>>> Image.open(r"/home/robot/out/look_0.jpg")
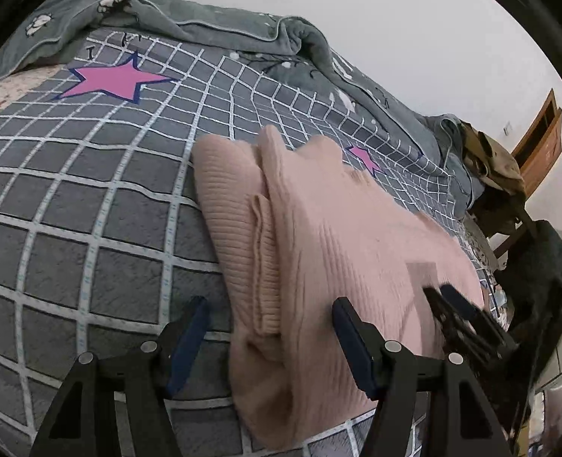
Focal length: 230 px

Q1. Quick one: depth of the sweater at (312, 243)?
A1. 4.7 inches

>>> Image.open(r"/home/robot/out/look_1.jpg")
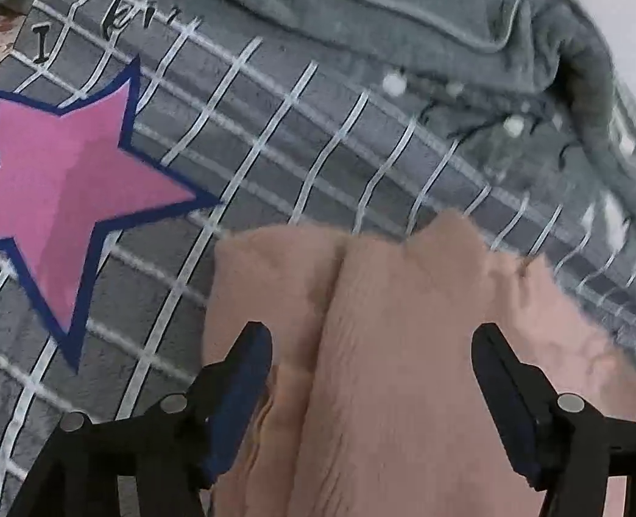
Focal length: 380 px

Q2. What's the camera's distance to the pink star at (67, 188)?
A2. 6.6 inches

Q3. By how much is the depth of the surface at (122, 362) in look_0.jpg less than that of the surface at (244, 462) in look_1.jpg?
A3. 2.7 inches

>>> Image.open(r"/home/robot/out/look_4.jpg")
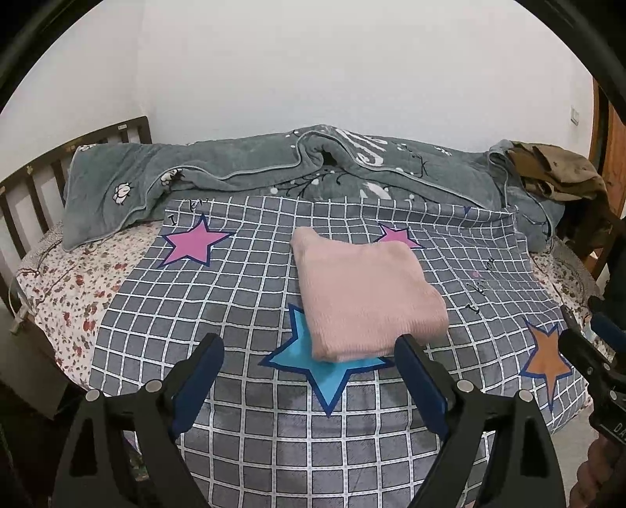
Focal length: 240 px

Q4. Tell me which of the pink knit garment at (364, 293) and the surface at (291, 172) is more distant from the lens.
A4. The surface at (291, 172)

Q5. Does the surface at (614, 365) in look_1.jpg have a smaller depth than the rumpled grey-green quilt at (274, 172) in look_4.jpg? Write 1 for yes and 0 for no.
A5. 1

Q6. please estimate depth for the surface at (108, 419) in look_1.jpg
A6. 5.1 inches

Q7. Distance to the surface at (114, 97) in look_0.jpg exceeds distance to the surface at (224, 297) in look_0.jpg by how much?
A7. 2.5 inches

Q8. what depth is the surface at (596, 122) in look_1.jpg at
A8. 10.7 inches

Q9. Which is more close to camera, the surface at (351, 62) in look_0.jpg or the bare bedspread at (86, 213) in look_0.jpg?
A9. The bare bedspread at (86, 213) in look_0.jpg

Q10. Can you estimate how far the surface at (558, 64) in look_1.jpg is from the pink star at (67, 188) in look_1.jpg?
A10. 15.3 inches

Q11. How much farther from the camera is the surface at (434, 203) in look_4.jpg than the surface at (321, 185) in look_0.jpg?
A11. 16.3 inches

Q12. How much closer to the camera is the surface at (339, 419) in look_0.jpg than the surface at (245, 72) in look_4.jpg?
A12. 24.5 inches

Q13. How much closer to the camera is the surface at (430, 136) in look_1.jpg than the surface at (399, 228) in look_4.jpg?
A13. 12.2 inches

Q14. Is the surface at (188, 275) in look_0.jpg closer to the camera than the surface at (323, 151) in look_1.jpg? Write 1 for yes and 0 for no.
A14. 1

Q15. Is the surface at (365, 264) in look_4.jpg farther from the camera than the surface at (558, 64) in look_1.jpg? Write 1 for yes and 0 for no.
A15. 1

